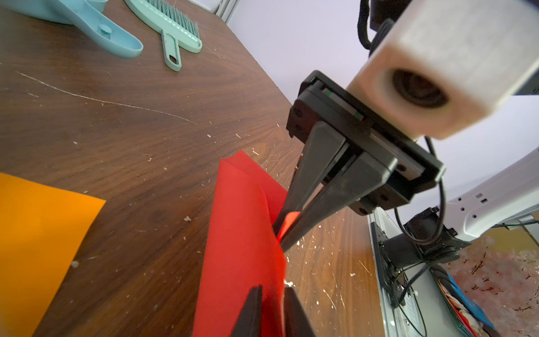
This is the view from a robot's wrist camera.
Going by the picture, should the green hand brush at (x=158, y=13) be shifted left or right to make it more off-centre?
Left

A list sorted from nearest to farthest from the camera puts the blue dustpan at (x=79, y=13) before the green hand brush at (x=158, y=13). Is that order correct or wrong?
Correct

If a radar at the camera scanned the scene, which of the blue dustpan at (x=79, y=13) or the green hand brush at (x=158, y=13) would give the shorter echo delay?
The blue dustpan

Would it be wrong to say the green hand brush at (x=158, y=13) is in the left half of the picture?
No

